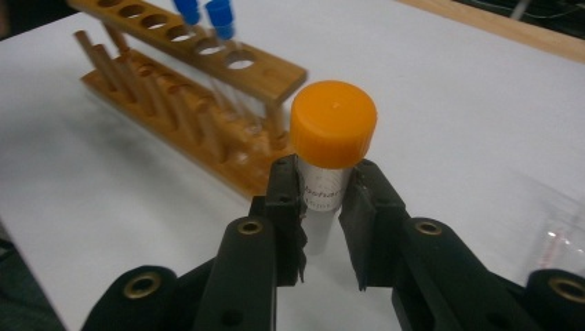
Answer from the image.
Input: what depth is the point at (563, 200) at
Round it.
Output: 23 centimeters
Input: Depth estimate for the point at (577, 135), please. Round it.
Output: 27 centimeters
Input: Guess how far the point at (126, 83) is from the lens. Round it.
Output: 27 centimeters
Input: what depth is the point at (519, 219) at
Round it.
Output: 22 centimeters
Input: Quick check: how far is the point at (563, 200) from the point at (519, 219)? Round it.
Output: 4 centimeters
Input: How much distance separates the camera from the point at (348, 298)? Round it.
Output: 19 centimeters
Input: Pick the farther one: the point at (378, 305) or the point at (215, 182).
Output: the point at (215, 182)
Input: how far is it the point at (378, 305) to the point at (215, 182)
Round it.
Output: 15 centimeters
